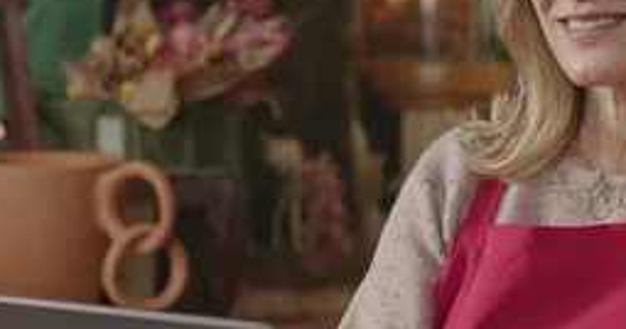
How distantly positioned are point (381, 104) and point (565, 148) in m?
3.02

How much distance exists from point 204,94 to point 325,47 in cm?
97

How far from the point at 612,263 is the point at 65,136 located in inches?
77.4

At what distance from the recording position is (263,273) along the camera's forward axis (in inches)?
153

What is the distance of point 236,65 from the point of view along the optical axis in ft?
10.9

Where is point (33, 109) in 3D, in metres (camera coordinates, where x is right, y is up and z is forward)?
(-0.46, 0.09, 3.27)

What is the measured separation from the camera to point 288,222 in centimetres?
399

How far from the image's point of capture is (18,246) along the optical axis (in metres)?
2.83

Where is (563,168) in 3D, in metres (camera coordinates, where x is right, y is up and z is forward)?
(0.21, 0.00, 1.65)

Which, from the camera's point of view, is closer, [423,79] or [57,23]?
[57,23]

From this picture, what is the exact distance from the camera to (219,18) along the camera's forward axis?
3382 millimetres

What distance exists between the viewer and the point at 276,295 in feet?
12.4

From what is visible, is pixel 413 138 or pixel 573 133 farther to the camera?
pixel 413 138

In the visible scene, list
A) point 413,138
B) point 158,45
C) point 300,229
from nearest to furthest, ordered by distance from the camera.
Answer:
point 158,45 → point 300,229 → point 413,138

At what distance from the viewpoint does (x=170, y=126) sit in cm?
335

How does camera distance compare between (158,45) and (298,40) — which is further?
(298,40)

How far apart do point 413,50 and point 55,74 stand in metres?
1.37

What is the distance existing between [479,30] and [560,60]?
3.41 m

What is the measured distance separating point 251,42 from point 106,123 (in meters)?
0.28

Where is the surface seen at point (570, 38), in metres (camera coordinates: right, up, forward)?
(0.20, 0.10, 1.55)

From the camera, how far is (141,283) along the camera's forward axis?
326 centimetres

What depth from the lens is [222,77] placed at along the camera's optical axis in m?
3.33

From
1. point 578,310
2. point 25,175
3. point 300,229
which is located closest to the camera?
point 578,310
